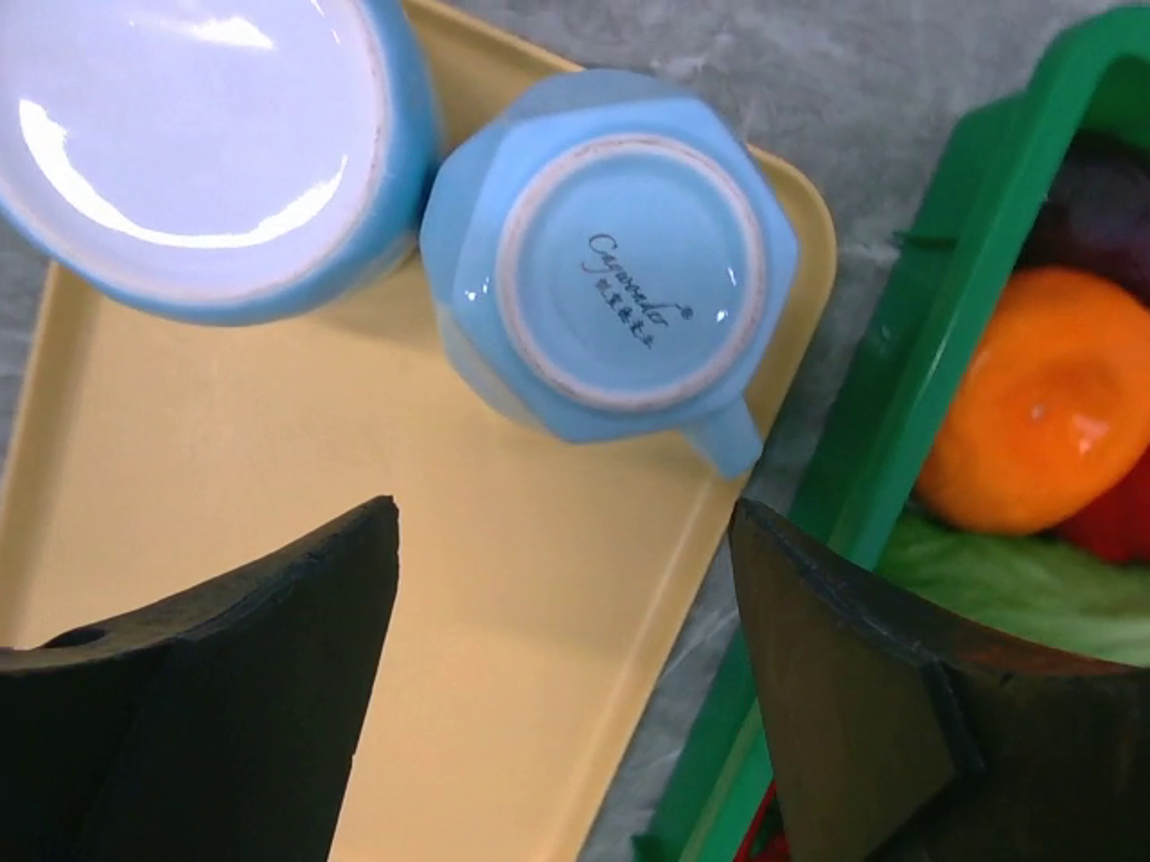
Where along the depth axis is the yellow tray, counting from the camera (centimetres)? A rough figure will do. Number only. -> 22
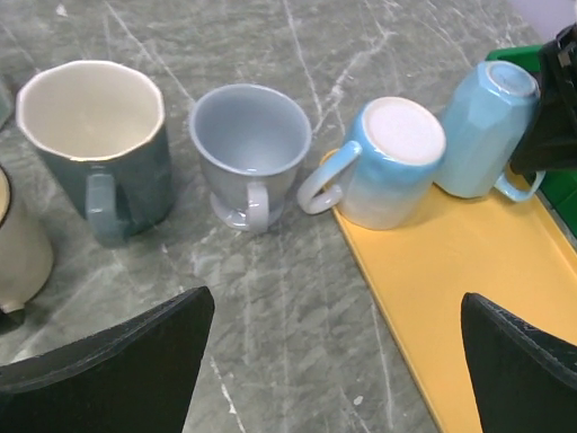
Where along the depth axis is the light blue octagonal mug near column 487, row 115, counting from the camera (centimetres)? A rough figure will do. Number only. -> 37
